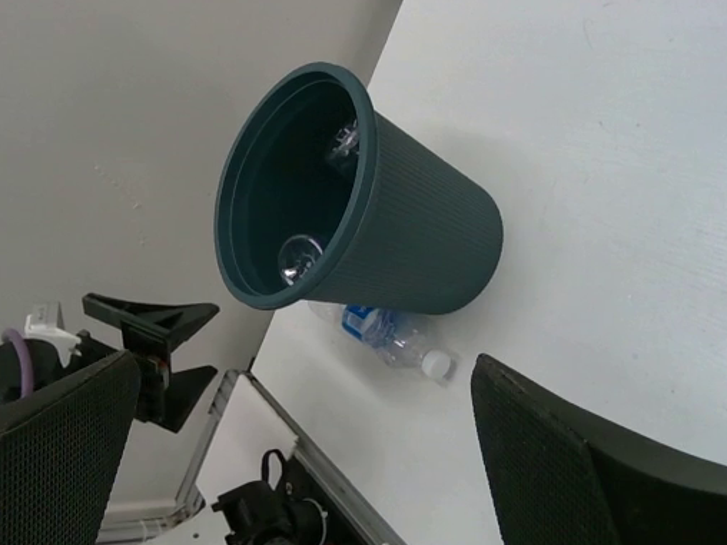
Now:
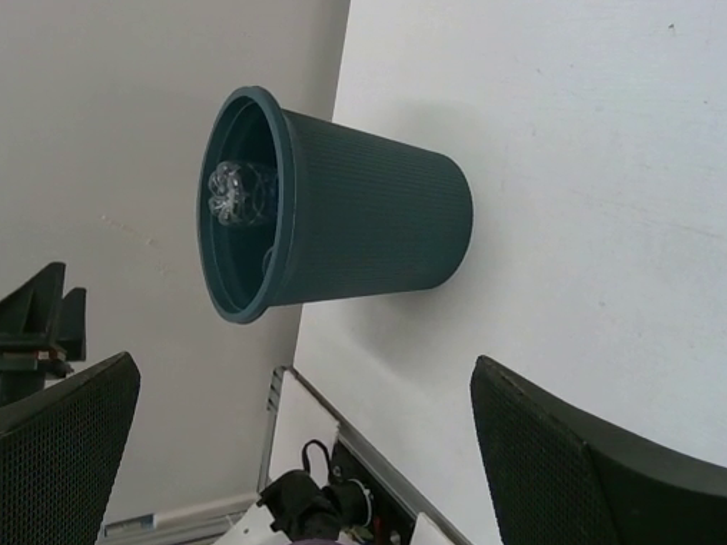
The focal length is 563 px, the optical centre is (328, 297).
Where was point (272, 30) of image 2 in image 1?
[314, 24]
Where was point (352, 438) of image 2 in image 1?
[310, 455]
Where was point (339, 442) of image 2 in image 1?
[295, 458]
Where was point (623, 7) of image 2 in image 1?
[702, 82]
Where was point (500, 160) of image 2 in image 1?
[542, 201]
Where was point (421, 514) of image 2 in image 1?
[384, 544]
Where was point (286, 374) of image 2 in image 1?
[241, 378]
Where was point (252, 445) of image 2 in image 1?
[183, 448]
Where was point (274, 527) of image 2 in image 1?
[229, 540]
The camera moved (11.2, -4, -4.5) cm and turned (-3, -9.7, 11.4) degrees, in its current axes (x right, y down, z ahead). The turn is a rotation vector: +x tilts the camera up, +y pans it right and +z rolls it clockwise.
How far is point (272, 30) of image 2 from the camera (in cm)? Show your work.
Same point in image 1: (314, 24)
Lens distortion: small
Without the rotation = (314, 24) rotated by (3, 9.7, -11.4) degrees = (352, -15)
Shift in x = 352 - 272 = 80 px
Pixels from centre = 352 - 328 = 24 px
Depth = (focal length * move right - pixels from centre * move ahead) / shift = (563 * 11.2 - 24 * (-4.5)) / 80 = (6305.6 - (-108)) / 80 = 6413.6 / 80 = 80.2 cm
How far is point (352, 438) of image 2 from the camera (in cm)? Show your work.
Same point in image 1: (310, 455)
Lens distortion: small
Without the rotation = (310, 455) rotated by (3, 9.7, -11.4) degrees = (434, 417)
Shift in x = 434 - 352 = 82 px
Pixels from centre = 434 - 328 = 106 px
Depth = (focal length * move right - pixels from centre * move ahead) / shift = (563 * 11.2 - 106 * (-4.5)) / 82 = (6305.6 - (-477)) / 82 = 6782.6 / 82 = 82.7 cm
